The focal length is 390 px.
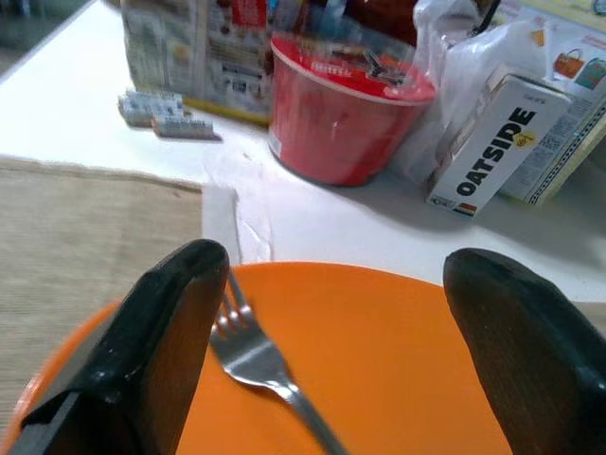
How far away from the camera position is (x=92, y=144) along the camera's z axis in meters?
0.274

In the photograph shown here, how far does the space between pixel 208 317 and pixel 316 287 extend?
0.124 metres

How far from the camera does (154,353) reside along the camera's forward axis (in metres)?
0.062

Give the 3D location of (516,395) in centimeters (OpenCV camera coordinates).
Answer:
(4.0, 3.1, 7.2)

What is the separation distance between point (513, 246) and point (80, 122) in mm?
356

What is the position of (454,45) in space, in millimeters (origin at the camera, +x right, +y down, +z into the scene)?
(101, -123, 257)

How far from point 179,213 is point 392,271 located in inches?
5.62

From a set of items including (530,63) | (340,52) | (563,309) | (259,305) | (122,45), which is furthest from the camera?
(122,45)

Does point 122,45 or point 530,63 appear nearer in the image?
point 530,63

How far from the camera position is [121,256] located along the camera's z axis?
0.207 meters

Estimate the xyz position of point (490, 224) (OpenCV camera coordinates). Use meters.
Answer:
(0.161, -0.004, 0.331)

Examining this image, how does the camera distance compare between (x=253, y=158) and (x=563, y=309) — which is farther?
(x=253, y=158)

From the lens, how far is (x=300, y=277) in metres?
0.213

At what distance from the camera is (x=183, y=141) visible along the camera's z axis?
30.9 cm

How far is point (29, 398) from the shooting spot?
0.136 m

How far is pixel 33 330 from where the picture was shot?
0.167 meters

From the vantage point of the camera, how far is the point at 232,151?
0.316 m

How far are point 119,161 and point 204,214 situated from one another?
0.257 ft

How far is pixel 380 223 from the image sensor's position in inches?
11.52

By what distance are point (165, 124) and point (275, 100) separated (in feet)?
0.292

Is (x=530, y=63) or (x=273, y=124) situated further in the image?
(x=273, y=124)

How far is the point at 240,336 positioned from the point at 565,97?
248mm

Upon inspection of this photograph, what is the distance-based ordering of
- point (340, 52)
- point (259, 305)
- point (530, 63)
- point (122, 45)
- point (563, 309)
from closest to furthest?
point (563, 309)
point (259, 305)
point (530, 63)
point (340, 52)
point (122, 45)
